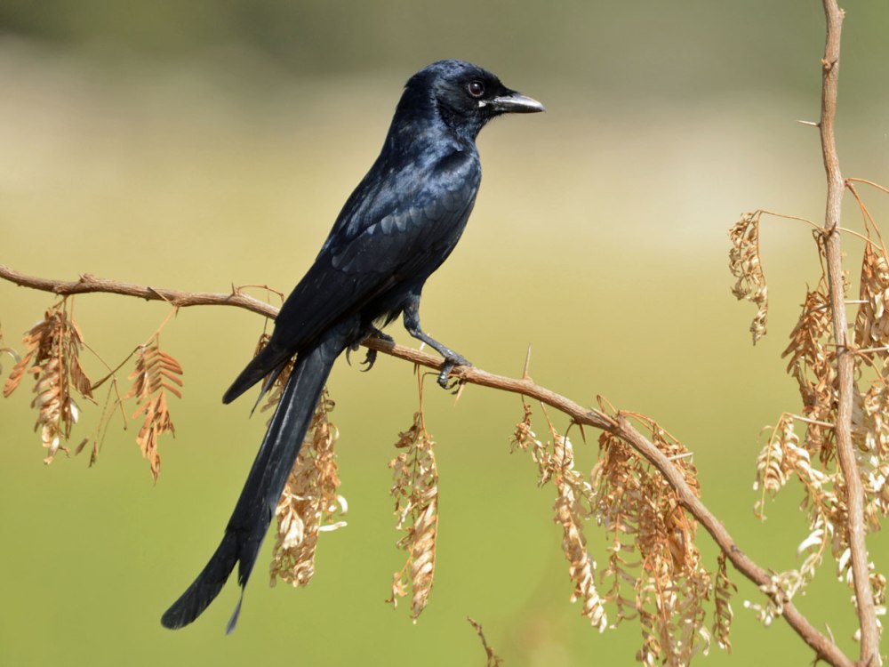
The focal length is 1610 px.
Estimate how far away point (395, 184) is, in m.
0.748
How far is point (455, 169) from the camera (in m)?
0.763
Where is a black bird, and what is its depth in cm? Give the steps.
Location: (361, 287)
Endpoints: (179, 625), (481, 69)
Size in the image = sqrt((481 - 179)^2 + (625 - 69)^2) = 633 px
True size: about 28.3 cm
Depth = focal length * true size / size in the image = 1610 * 28.3 / 633 = 72.0 cm
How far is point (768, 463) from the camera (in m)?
0.463
